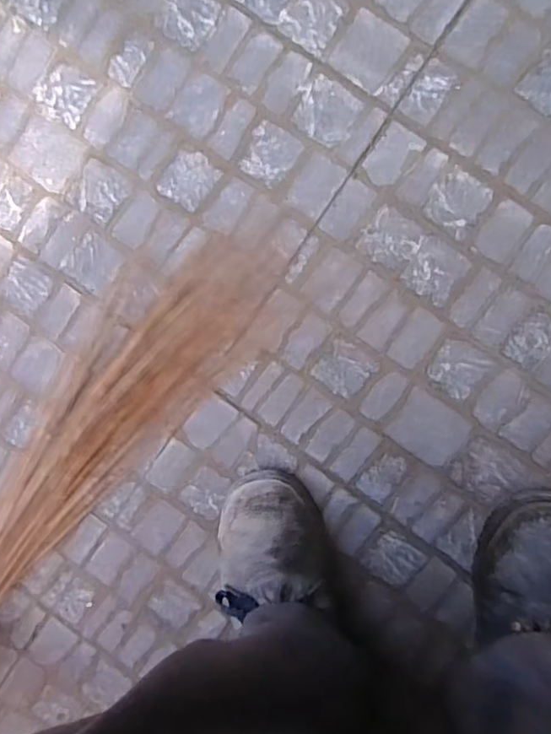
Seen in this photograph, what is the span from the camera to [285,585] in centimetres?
48.9

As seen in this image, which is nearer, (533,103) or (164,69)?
(533,103)

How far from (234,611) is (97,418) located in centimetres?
22.2

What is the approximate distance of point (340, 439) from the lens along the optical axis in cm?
53.5

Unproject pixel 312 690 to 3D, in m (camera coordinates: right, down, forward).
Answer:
(0.025, 0.215, 0.372)

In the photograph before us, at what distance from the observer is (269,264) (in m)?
0.527

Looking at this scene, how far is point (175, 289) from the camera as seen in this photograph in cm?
54.2

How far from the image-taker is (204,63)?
1.704 feet

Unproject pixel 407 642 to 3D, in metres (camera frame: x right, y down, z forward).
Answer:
(0.130, 0.268, 0.544)

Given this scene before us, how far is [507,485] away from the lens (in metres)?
0.506

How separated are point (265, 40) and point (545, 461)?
1.488 ft

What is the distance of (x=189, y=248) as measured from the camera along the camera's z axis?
53.8 cm

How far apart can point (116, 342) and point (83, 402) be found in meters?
0.067

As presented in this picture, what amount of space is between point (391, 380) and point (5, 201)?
1.376 feet

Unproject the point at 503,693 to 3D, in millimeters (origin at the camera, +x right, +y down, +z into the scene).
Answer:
(165, 235, 401)

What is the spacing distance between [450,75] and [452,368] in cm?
25.3

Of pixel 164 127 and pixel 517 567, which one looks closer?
pixel 517 567

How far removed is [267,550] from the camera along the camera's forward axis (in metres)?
0.497

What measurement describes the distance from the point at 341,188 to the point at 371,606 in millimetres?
395

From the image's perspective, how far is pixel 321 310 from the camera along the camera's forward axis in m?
0.524

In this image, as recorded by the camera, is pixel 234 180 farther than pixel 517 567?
Yes
